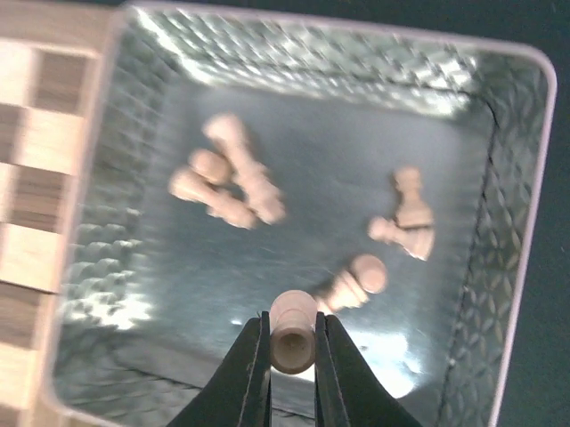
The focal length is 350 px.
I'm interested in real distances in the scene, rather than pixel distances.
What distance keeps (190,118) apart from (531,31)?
172mm

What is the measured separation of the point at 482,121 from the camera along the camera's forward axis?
0.16 m

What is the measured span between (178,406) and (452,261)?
14.4 cm

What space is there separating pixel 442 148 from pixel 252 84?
0.10 metres

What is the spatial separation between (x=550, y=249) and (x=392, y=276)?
0.07 metres

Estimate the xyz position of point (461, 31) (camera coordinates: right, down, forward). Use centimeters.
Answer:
(8.8, -8.9, 16.8)

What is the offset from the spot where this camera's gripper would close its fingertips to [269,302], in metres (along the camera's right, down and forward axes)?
(-0.009, 0.011, 0.079)

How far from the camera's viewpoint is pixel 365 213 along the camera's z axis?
17.1 cm

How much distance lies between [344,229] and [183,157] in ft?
0.30

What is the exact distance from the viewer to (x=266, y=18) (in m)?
0.13

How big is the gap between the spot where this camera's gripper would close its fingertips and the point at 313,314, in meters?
0.01

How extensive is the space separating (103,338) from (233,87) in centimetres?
14.5

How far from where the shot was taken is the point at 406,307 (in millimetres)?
166

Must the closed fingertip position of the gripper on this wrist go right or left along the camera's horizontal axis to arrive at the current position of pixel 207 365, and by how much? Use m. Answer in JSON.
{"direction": "left", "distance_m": 0.041}

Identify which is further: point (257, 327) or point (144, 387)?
point (144, 387)

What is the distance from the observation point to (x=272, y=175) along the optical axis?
177 mm

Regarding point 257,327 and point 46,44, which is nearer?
point 257,327

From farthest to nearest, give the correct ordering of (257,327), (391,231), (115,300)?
(115,300) > (391,231) > (257,327)

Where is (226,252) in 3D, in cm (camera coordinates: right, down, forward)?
(-2.8, 1.9, 17.9)

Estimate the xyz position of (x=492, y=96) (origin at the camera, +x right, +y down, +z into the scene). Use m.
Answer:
(0.096, -0.053, 0.156)

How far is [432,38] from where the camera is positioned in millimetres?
129

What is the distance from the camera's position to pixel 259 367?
6.6 cm

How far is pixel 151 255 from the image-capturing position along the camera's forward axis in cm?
18.4

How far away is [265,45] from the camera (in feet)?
0.51

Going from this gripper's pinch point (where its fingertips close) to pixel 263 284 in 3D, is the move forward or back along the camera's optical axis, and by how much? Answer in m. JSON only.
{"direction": "forward", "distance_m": 0.080}

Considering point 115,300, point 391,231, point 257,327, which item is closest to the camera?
point 257,327

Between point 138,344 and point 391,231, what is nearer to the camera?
point 391,231
